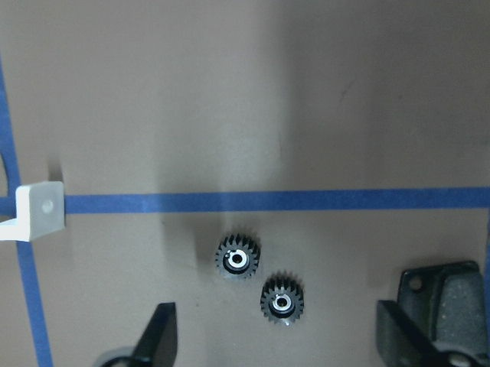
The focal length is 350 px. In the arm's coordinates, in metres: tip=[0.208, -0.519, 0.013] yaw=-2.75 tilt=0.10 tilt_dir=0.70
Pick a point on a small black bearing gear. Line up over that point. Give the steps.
Small black bearing gear: pixel (237, 258)
Where the gripper would land: (275, 296)
Error right in the picture ≈ -0.019 m
Error up in the picture ≈ 0.019 m
Picture right, in the arm's axes = (cos(yaw), sin(yaw)) = (cos(-2.75), sin(-2.75)) = (-0.924, -0.382)
Picture up, in the arm's axes = (-sin(yaw), cos(yaw)) = (0.382, -0.924)
Move = error right · picture right + error up · picture up = -0.019 · (-0.924, -0.382) + 0.019 · (0.382, -0.924) = (0.025, -0.010) m
Goal = tip + move = (0.208, -0.519) + (0.025, -0.010) = (0.233, -0.529) m
Distance to move = √(0.025² + (-0.010)²) = 0.027 m
Lined up to begin with (within 0.02 m)? 0.027 ≥ 0.02, so no
